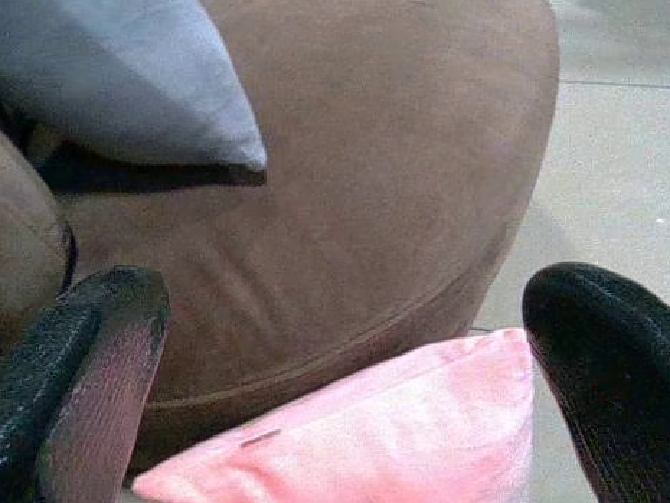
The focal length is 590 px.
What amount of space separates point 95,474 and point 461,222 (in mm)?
411

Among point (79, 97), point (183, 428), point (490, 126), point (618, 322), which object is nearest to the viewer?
point (618, 322)

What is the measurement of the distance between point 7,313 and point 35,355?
0.359 metres

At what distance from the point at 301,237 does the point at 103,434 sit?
0.362 metres

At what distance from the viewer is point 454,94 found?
20.09 inches

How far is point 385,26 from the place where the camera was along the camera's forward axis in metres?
0.563

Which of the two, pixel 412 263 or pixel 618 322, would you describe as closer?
pixel 618 322

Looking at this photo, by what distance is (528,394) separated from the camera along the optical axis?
0.412 metres

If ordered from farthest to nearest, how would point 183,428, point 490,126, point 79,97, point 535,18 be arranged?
1. point 535,18
2. point 490,126
3. point 183,428
4. point 79,97

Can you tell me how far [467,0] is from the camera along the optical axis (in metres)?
0.596

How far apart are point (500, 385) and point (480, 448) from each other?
0.044 meters

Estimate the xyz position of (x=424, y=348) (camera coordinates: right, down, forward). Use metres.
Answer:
(0.064, 0.070, 0.432)

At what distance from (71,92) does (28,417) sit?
0.365m

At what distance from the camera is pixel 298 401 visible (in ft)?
1.371

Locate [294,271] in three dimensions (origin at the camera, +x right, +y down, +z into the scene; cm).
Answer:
(-2.9, 1.4, 42.5)

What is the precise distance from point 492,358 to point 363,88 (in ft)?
0.812

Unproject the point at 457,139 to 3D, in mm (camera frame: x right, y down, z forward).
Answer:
(100, -92, 486)

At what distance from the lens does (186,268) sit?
42.9 cm

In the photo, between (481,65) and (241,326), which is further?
(481,65)

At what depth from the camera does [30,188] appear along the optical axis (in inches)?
15.28

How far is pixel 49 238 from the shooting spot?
1.314 feet

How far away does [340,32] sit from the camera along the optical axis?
0.559 m

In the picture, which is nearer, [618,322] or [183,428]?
[618,322]
